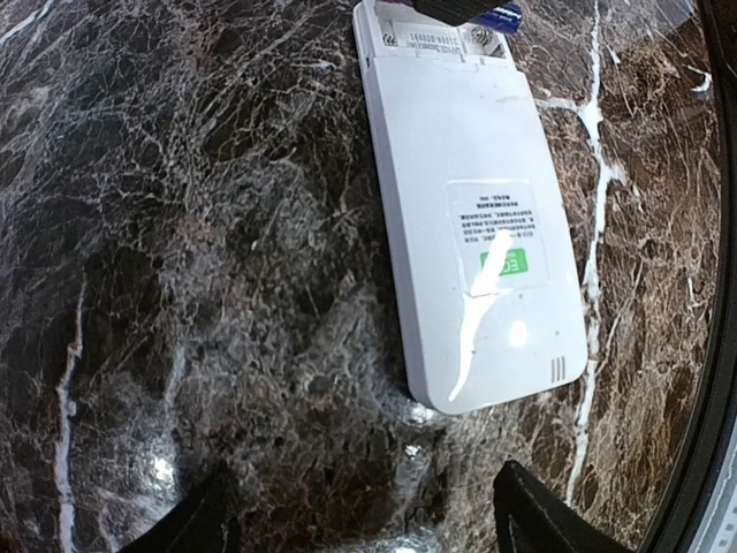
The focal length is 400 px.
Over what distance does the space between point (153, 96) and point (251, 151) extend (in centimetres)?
4.0

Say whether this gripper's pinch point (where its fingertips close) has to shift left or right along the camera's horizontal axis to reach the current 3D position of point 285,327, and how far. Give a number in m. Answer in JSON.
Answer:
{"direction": "left", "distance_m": 0.022}

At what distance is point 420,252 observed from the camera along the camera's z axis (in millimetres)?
96

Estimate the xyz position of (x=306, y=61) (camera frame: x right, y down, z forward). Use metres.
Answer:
(-0.017, -0.071, 0.117)

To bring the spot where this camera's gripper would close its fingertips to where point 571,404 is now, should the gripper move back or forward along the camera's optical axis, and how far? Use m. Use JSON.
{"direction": "forward", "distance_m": 0.028}

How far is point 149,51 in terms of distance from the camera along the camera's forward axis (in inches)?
4.18

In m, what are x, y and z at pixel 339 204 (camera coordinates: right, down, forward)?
(-0.006, -0.021, 0.112)

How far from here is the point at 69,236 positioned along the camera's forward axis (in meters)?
0.095

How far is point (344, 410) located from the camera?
0.105 m

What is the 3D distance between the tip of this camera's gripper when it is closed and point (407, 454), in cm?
1.9

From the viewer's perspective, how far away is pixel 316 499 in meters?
0.100

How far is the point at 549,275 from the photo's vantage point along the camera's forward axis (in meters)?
0.104

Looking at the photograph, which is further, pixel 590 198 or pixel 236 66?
pixel 590 198

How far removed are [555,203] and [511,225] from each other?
20mm

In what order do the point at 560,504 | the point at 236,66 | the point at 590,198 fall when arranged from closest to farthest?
1. the point at 560,504
2. the point at 236,66
3. the point at 590,198

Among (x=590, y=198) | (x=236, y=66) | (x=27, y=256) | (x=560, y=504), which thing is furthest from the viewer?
(x=590, y=198)

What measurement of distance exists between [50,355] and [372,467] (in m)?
0.100

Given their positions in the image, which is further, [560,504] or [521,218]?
[521,218]

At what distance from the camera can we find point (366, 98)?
0.111 meters

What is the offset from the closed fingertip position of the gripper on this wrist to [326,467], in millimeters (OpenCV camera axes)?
(-12, -1, 10)

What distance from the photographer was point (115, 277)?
0.097m

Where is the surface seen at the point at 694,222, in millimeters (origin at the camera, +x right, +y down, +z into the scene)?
(171, -28, 149)

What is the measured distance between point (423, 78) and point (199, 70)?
7.1 cm

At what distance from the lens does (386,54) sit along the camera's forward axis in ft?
0.346

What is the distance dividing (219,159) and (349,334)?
6.3 centimetres

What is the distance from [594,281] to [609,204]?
0.035 metres

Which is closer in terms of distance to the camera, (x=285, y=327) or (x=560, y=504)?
(x=560, y=504)
